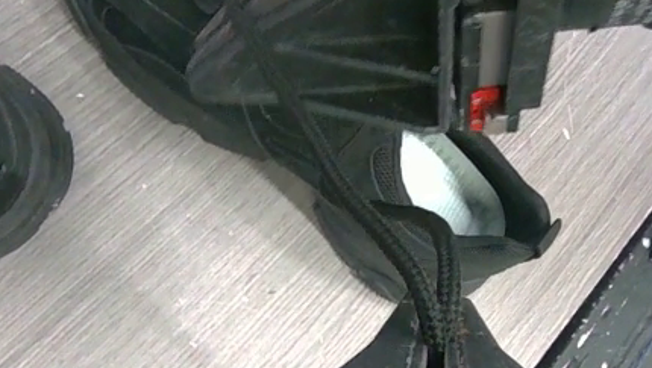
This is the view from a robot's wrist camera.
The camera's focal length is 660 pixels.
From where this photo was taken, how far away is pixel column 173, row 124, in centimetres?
36.5 cm

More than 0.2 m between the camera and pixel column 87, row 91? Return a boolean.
true

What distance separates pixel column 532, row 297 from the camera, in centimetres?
42.9 cm

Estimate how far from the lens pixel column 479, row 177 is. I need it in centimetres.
34.0 cm

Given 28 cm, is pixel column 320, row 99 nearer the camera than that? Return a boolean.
true

